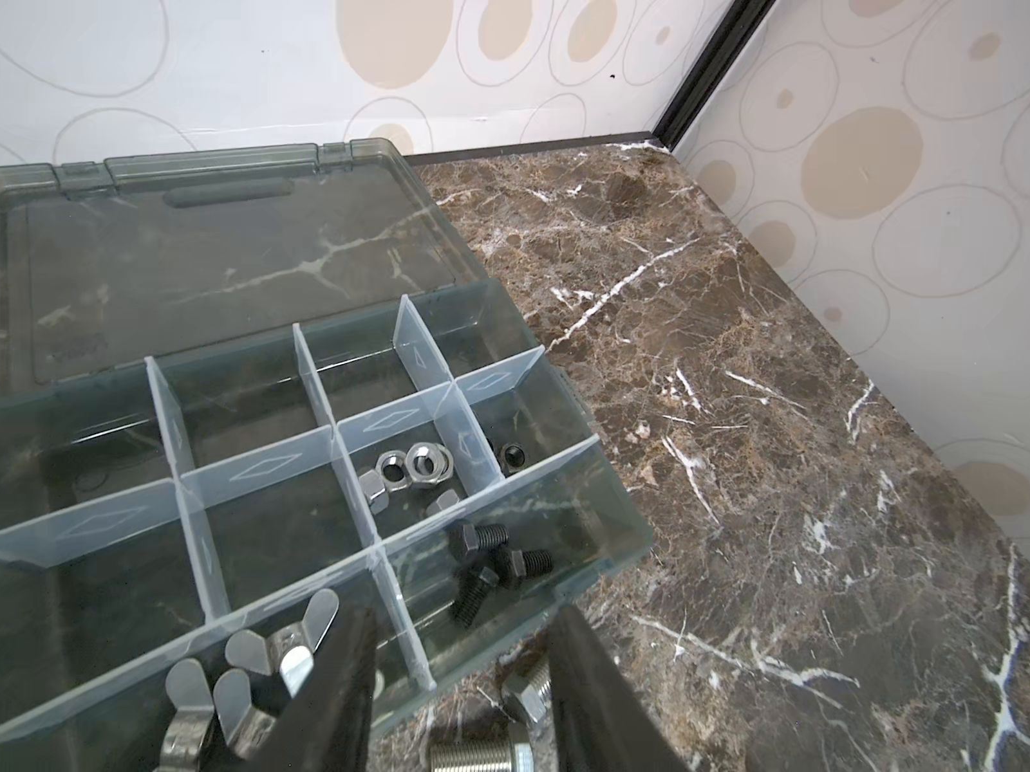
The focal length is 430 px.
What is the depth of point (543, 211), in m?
0.450
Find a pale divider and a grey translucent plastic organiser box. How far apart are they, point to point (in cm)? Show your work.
Pale divider: pixel (203, 556), depth ~ 19.6 cm
Grey translucent plastic organiser box: pixel (143, 494), depth ~ 19.4 cm
Gap in the image plane ~ 3.7 cm
Depth gap = 19.6 - 19.4 = 0.2 cm
Straight-line distance = sqrt(gap in the image plane**2 + depth gap**2) = sqrt(3.7**2 + 0.2**2) = 3.7 cm
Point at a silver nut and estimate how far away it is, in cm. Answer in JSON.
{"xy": [374, 478], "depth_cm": 25.0}
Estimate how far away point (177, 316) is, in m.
0.293
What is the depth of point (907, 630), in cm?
32.8
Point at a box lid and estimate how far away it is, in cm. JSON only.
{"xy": [143, 255], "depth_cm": 30.8}
